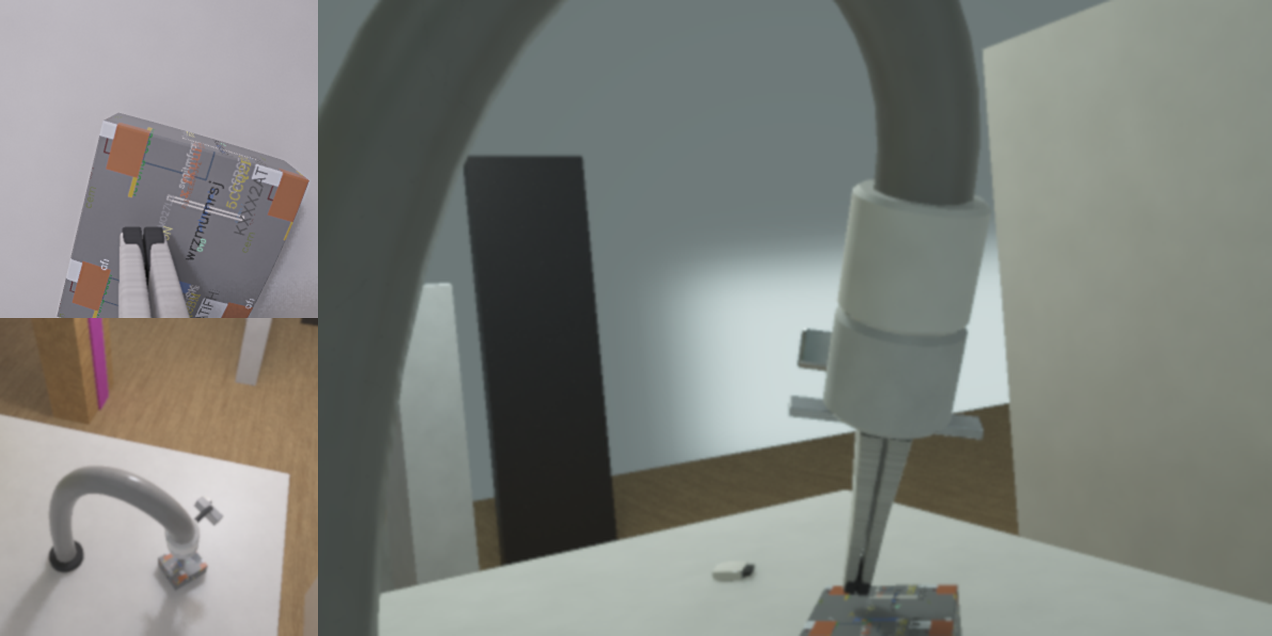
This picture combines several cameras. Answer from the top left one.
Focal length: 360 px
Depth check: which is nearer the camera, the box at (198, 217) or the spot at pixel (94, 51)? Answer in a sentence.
Comparing how far the box at (198, 217) and the spot at pixel (94, 51) are from the camera, the nearer is the box at (198, 217).
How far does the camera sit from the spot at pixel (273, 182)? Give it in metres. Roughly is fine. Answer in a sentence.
From where the picture was taken, the spot at pixel (273, 182) is about 0.13 m away.
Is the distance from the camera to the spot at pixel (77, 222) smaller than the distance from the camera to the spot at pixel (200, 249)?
No.
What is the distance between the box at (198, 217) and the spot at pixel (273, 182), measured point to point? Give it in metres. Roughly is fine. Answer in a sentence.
The Euclidean distance from the box at (198, 217) to the spot at pixel (273, 182) measures 0.03 m.
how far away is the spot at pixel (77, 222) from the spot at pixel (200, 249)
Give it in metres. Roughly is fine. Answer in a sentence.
The actual distance between the spot at pixel (200, 249) and the spot at pixel (77, 222) is close to 0.07 m.
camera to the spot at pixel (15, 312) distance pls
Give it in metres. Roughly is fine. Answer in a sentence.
The z-distance from the camera to the spot at pixel (15, 312) is 0.20 m.
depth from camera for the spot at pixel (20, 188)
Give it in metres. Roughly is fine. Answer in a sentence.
The spot at pixel (20, 188) appears at a camera distance of 0.18 m.
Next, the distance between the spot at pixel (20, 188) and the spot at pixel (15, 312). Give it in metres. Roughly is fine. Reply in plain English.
Straight-line distance, the spot at pixel (20, 188) to the spot at pixel (15, 312): 0.09 m.
